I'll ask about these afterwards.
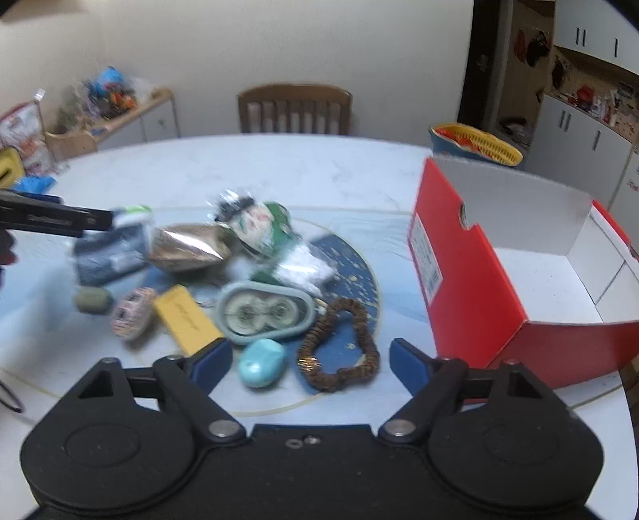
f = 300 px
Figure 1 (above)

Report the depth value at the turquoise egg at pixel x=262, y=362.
20.2 centimeters
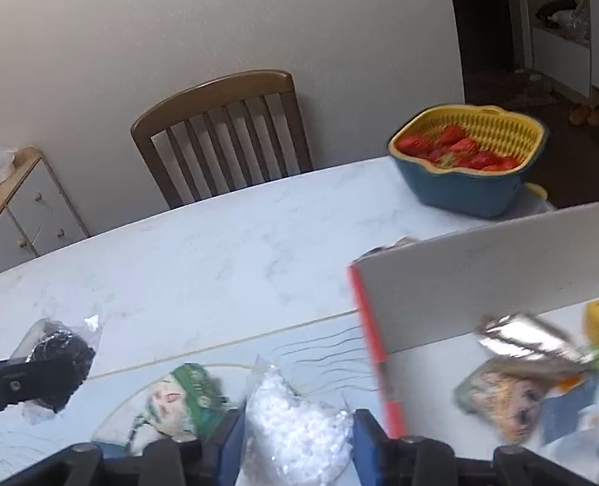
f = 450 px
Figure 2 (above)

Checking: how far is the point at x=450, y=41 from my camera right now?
121.9 centimeters
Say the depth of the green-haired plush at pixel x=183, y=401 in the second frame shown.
34.6 centimeters
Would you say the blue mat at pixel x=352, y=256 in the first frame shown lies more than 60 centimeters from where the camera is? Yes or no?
no
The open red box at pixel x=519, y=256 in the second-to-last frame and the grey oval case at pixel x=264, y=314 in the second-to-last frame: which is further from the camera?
the open red box
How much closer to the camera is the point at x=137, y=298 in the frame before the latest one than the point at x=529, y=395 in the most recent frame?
6.2 centimeters
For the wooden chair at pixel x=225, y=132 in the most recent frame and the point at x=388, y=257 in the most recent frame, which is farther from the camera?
the wooden chair at pixel x=225, y=132 in the most recent frame
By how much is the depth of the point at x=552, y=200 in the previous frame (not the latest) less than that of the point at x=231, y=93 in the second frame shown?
88.4 centimeters
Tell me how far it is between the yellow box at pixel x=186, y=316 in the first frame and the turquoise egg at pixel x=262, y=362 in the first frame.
7.0 centimeters
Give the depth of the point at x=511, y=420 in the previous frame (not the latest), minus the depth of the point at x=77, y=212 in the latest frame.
-131.4 centimeters
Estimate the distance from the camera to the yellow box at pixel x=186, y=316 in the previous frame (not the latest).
21.5 centimeters
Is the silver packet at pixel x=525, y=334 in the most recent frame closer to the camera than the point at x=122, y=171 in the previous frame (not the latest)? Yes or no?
yes
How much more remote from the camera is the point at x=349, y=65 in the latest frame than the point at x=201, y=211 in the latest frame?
57.7 centimeters
